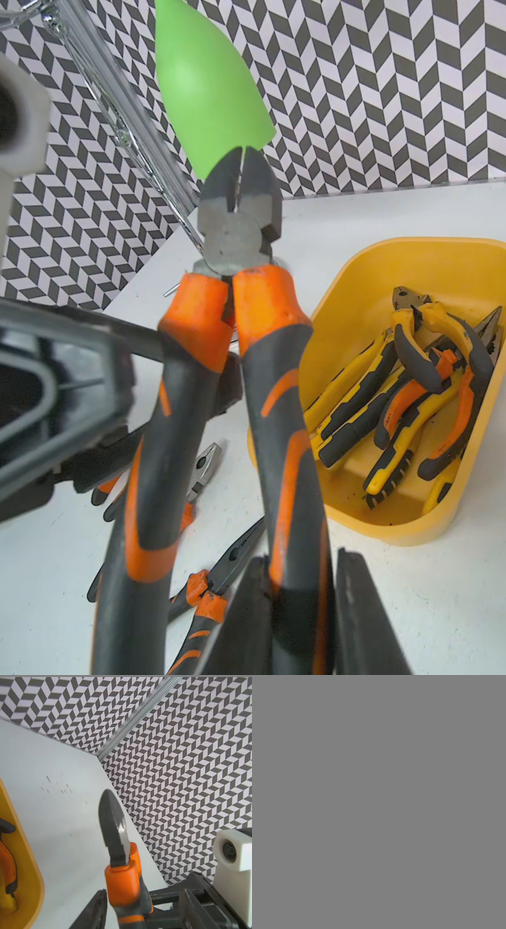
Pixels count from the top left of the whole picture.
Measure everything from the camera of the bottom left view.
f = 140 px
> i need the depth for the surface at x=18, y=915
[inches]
7.8 inches
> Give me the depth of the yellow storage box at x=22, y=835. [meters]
0.217 meters
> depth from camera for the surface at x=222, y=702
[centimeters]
50.8 centimeters
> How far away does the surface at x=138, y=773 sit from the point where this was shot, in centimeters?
67.7 centimeters
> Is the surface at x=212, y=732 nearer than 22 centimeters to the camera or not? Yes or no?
No
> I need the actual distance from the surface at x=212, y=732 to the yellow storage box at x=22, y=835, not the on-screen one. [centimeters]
64.7 centimeters
